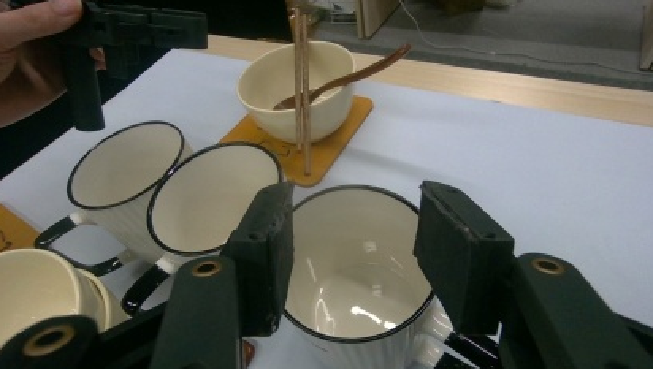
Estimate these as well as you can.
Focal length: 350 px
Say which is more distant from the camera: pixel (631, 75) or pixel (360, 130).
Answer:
Pixel (631, 75) is the more distant one.
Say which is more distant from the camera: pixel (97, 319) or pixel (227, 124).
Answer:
Pixel (227, 124) is the more distant one.
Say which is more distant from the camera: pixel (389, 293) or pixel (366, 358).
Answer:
Pixel (389, 293) is the more distant one.
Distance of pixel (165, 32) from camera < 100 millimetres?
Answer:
No
